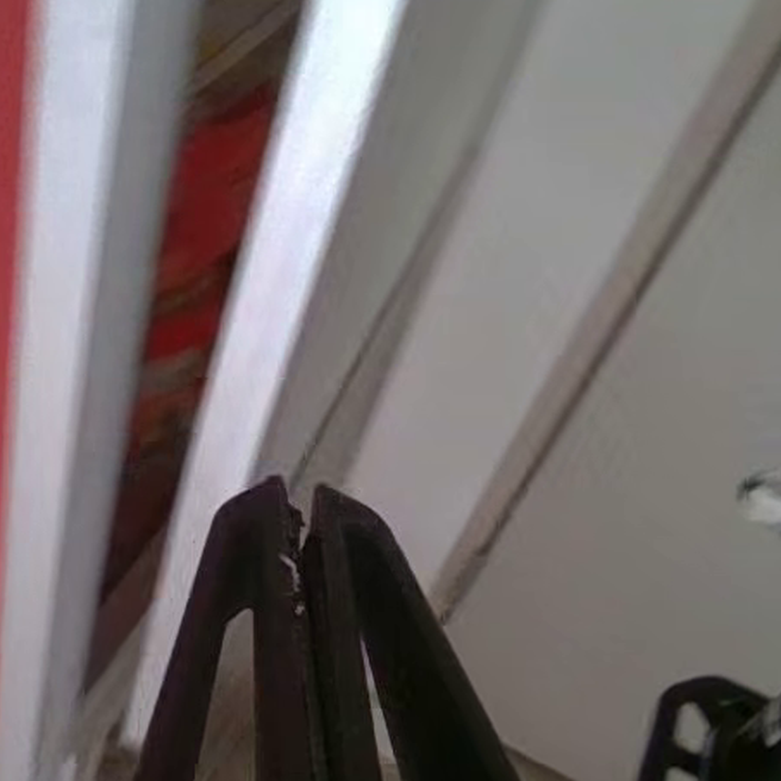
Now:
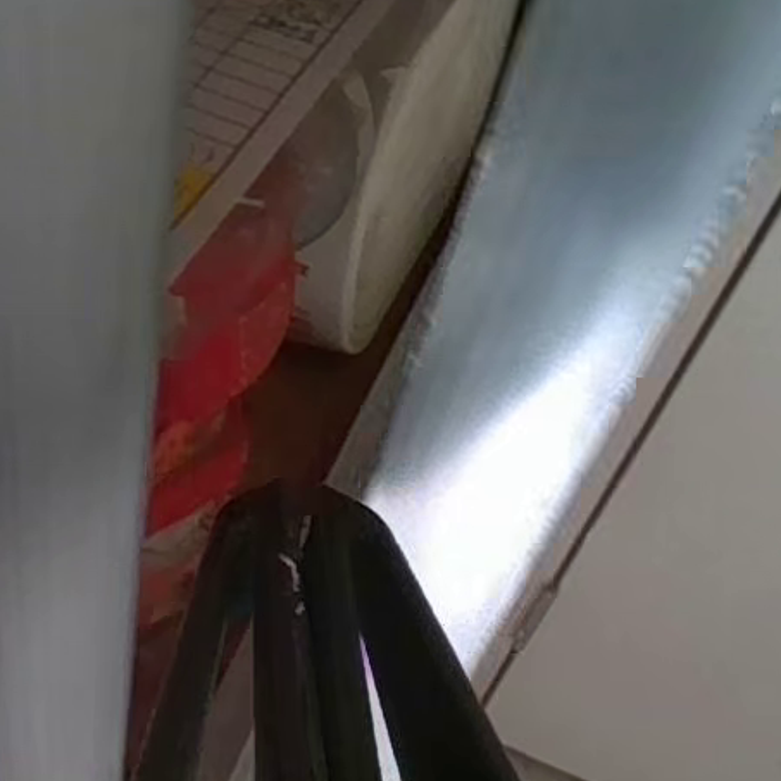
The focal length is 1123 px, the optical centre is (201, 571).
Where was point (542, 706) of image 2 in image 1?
[477, 666]
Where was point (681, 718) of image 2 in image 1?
[597, 683]
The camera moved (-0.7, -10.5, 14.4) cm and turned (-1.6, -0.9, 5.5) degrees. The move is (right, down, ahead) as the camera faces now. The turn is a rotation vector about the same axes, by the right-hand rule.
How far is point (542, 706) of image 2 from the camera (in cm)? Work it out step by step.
Same point in image 1: (477, 666)
Lens distortion: small
With the camera's turn undone = (477, 666) rotated by (1.6, 0.9, -5.5) degrees = (502, 607)
Shift in y = 607 − 706 = -99 px
Pixels from centre = 607 − 571 = 36 px
Depth = (focal length × move down − pixels from centre × move ahead) ÷ shift = (1123 × (-10.5) − 36 × 14.4) ÷ (-99) = (-11791.5 − 518.4) ÷ (-99) = -12309.9 ÷ (-99) = 124.3 cm
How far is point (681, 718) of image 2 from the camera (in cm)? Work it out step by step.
Same point in image 1: (597, 683)
Lens distortion: small
With the camera's turn undone = (597, 683) rotated by (1.6, 0.9, -5.5) degrees = (624, 613)
Shift in y = 613 − 718 = -105 px
Pixels from centre = 613 − 571 = 42 px
Depth = (focal length × move down − pixels from centre × move ahead) ÷ shift = (1123 × (-10.5) − 42 × 14.4) ÷ (-105) = (-11791.5 − 604.8) ÷ (-105) = -12396.3 ÷ (-105) = 118.1 cm
